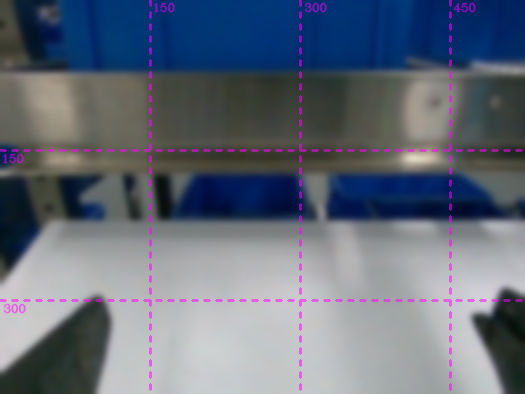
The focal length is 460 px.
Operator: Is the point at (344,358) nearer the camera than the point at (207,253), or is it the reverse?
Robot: point at (344,358)
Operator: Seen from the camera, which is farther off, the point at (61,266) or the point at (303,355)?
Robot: point at (61,266)
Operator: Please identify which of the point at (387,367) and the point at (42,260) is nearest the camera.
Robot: point at (387,367)
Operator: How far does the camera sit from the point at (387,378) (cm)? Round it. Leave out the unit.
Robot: 34
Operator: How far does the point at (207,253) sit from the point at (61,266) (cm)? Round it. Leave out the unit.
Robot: 15
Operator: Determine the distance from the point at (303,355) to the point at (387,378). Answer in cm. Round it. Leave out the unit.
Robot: 7
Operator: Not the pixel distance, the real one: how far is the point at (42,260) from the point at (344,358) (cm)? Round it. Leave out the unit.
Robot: 33
